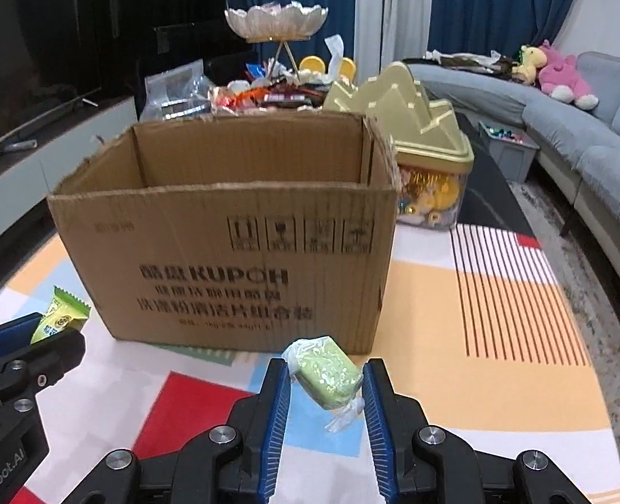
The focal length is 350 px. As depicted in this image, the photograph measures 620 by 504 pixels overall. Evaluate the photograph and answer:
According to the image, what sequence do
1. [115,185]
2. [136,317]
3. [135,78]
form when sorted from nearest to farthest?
1. [136,317]
2. [115,185]
3. [135,78]

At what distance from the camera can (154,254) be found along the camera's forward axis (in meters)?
0.210

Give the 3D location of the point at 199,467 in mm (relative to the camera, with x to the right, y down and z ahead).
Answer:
(-25, 47, 64)

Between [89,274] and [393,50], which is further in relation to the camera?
[393,50]

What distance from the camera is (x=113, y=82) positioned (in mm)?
1536

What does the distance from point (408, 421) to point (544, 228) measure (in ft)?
4.681

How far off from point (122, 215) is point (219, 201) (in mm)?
66

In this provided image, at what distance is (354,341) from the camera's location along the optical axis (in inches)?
10.12

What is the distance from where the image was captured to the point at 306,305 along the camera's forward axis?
232 millimetres

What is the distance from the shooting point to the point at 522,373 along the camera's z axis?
24.6cm

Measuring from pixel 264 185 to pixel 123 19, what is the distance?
6.597 feet

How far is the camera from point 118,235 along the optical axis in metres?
0.202

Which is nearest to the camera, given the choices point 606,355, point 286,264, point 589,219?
point 286,264

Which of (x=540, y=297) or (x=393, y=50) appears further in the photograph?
(x=393, y=50)

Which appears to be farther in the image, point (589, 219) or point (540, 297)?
point (589, 219)

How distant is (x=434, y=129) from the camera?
362mm

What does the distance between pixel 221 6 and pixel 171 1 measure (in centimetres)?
69.3

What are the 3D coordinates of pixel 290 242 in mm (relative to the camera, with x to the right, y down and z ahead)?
(-11, -6, 200)

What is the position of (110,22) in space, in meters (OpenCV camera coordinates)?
(-1.053, -1.214, 1.319)

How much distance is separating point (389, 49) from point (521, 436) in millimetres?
2604

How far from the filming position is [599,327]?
0.749 meters

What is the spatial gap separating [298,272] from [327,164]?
145 mm

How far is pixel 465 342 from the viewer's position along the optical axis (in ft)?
0.913
